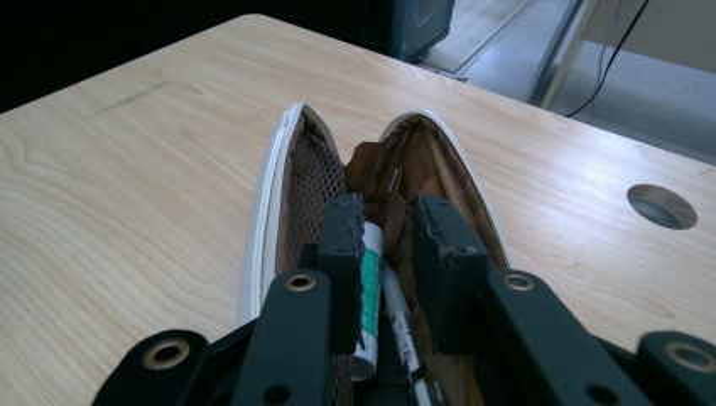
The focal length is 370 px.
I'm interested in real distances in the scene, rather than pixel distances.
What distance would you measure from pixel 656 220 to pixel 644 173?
0.168 feet

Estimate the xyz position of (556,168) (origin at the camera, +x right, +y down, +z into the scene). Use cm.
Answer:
(17.6, -3.0, 32.2)

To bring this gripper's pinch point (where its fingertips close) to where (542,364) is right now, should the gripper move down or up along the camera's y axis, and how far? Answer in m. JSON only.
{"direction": "down", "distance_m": 0.016}

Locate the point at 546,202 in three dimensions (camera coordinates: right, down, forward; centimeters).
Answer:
(15.2, 0.0, 29.4)

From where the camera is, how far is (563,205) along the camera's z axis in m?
0.29

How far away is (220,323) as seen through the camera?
0.719 ft

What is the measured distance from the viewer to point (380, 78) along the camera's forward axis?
16.53 inches

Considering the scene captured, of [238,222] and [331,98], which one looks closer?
[238,222]

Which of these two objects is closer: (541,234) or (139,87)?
(541,234)

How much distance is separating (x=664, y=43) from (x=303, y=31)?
1243mm

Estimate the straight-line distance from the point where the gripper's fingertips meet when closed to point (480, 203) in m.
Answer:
0.05

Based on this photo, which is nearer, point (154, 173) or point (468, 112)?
point (154, 173)

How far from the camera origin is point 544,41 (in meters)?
2.02

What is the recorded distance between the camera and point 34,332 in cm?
21.3

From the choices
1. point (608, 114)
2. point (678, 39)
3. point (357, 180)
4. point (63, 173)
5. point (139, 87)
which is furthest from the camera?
point (608, 114)

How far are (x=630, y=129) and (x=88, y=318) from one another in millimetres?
1806

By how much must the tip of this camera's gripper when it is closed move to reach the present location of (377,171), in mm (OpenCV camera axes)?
(5, -28, 140)

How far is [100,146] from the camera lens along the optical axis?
12.90 inches

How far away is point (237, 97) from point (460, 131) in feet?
0.76

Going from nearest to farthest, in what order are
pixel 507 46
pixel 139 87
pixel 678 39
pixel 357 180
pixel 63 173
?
pixel 357 180, pixel 63 173, pixel 139 87, pixel 678 39, pixel 507 46

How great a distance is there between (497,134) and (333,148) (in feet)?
0.66

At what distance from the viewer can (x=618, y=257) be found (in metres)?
0.26

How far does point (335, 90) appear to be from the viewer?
40.0cm

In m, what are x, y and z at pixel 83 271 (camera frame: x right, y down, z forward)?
(-0.181, 0.045, 0.241)

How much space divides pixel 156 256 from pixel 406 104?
0.27 meters

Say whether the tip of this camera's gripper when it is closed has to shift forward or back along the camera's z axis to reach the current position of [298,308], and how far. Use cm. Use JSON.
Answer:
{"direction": "back", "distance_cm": 5.1}

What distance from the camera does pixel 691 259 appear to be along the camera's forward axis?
0.852 feet
